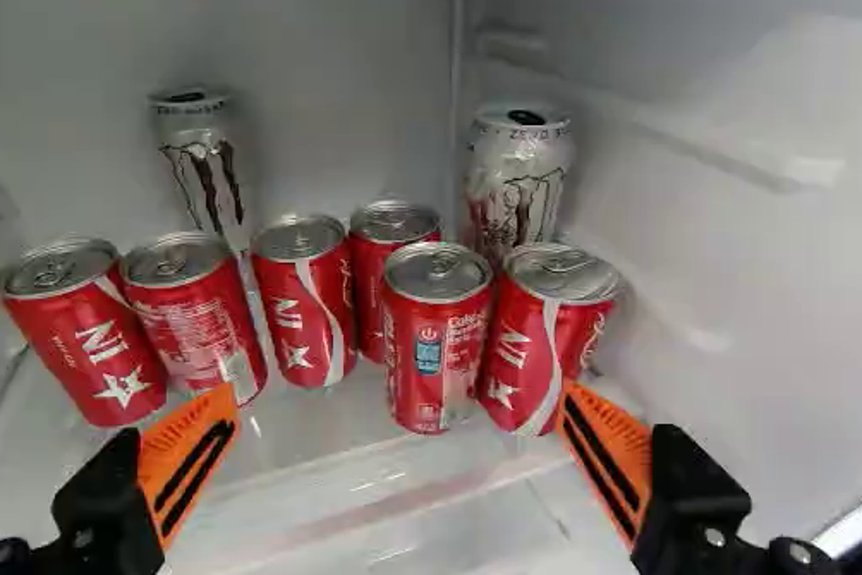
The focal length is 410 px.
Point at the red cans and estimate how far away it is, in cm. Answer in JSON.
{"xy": [304, 302], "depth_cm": 23.2}
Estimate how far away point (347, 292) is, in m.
0.25
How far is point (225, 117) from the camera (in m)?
0.28
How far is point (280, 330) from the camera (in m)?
0.25
